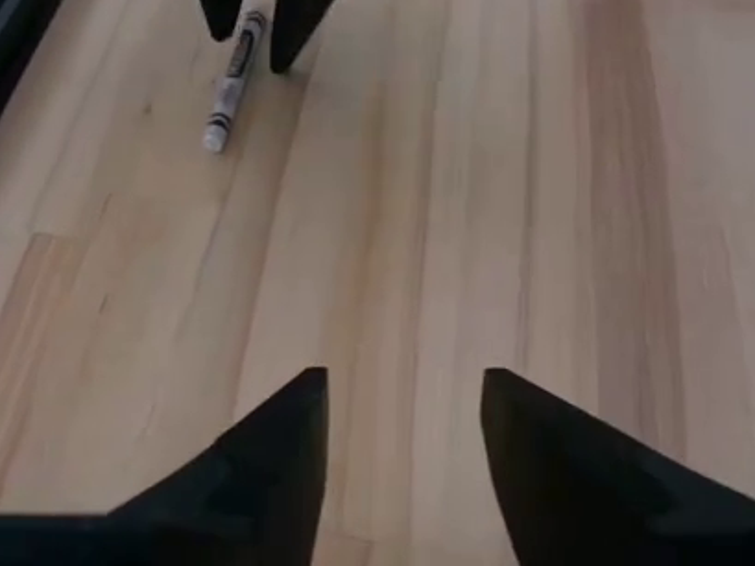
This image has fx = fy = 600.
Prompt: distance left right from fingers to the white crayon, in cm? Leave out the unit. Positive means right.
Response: -6.6

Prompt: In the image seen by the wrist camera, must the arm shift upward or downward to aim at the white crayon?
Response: up

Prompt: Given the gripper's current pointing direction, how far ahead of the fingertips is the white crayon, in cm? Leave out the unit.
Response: 17.3

